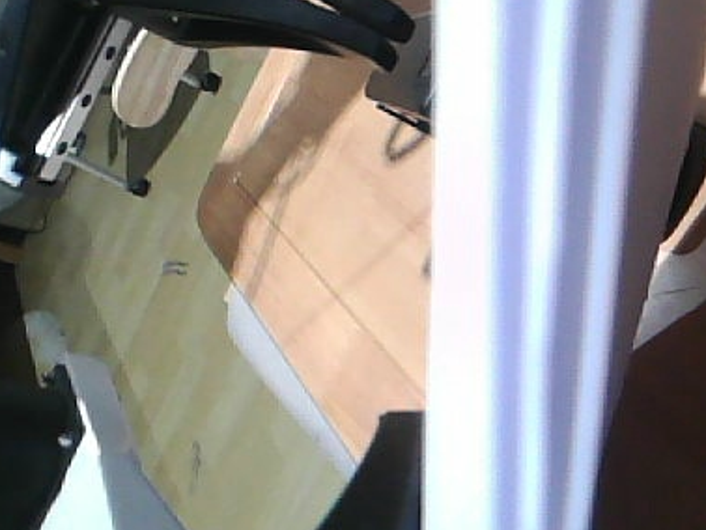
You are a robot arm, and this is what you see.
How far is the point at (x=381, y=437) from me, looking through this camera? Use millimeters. 104mm
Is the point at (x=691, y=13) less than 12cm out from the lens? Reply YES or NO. YES
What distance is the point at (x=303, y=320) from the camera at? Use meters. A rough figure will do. 0.40m
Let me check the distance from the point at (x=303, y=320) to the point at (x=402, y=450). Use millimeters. 297mm
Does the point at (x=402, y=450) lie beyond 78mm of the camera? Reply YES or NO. YES
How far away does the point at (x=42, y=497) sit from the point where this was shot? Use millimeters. 509mm
